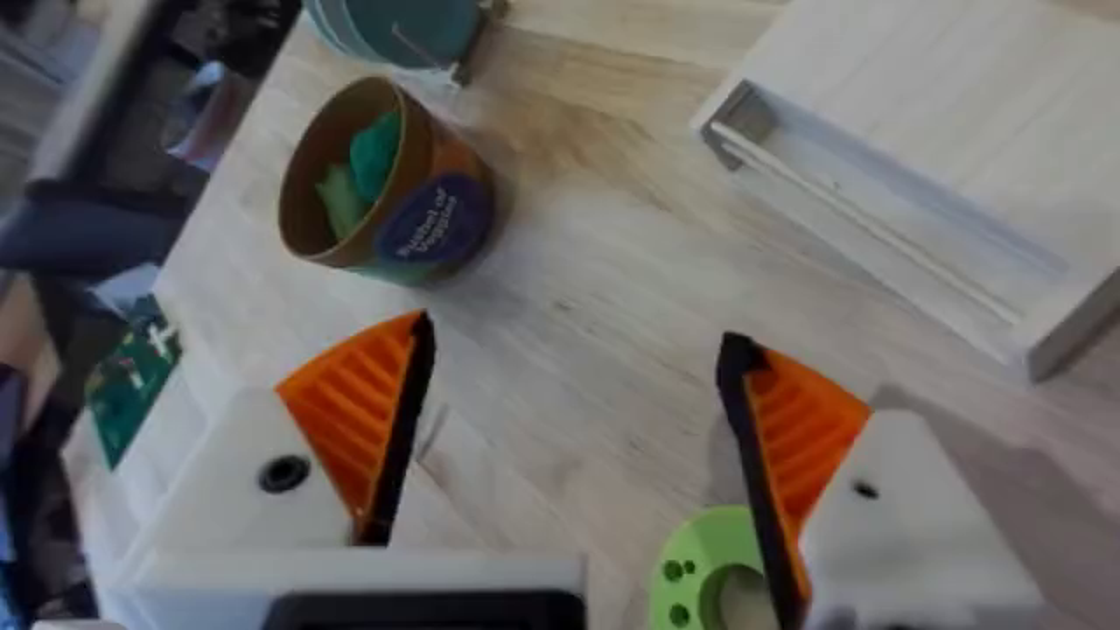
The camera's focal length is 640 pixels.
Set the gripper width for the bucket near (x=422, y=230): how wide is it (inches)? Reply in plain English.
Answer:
It's about 6.2 in across.
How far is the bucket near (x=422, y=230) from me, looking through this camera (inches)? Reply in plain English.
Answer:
Looks like 16.8 in.
